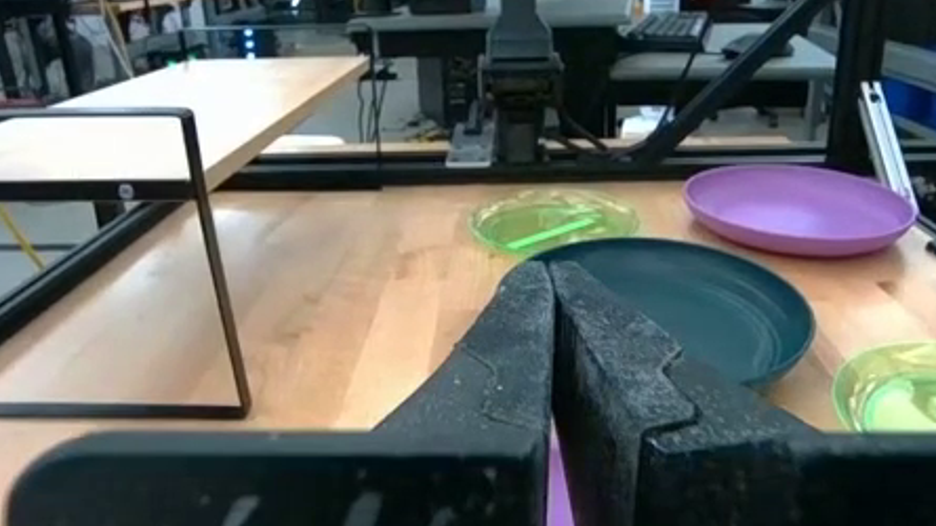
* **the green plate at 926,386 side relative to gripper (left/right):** right
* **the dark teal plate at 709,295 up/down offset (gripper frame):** down: 18 centimetres
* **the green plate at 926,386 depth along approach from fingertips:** 23 centimetres
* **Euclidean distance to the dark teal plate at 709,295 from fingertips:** 40 centimetres
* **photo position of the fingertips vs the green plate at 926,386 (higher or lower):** higher
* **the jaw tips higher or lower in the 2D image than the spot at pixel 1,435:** higher
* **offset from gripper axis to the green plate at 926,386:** right: 24 centimetres / down: 19 centimetres
